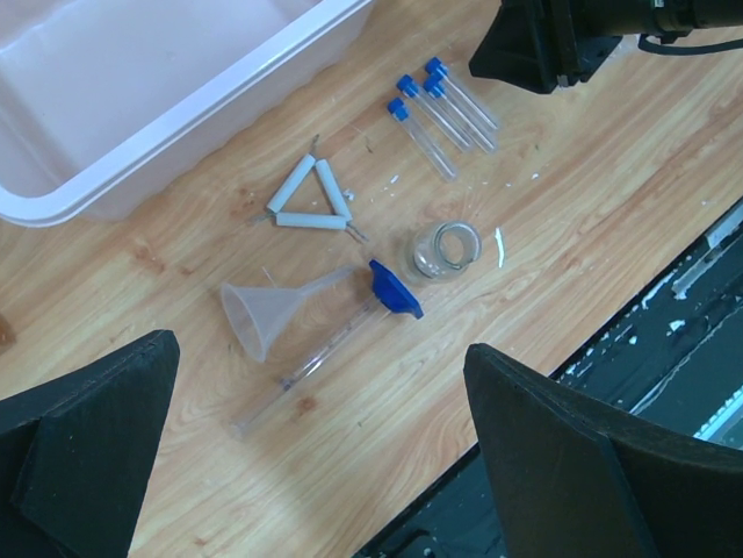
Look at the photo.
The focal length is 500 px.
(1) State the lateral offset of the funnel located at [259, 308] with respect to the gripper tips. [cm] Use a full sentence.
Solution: The lateral move that lines the hand up with the funnel located at [259, 308] is 4.5 cm left.
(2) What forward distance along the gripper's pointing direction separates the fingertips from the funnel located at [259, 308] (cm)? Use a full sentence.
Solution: The axial distance from the jaws to the funnel located at [259, 308] is 13.2 cm.
